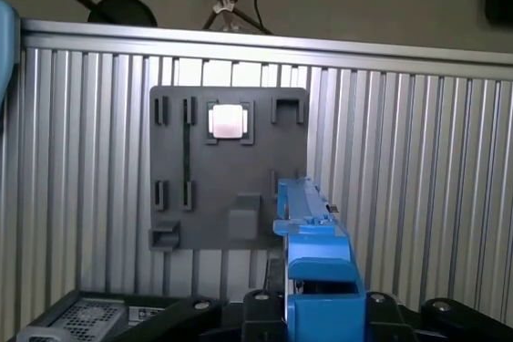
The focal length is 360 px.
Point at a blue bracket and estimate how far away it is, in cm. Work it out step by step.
Location: (325, 308)
Opposite edges: (289, 278), (356, 268)
Size in pixels = √((356 - 289)² + (278 - 268)²) = 68 px
True size ≈ 2.1 cm
Depth = focal length · true size / size in pixels = 360 · 2.1 / 68 = 11.1 cm
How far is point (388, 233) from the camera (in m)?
0.489
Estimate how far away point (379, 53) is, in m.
0.482
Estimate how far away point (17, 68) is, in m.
0.460
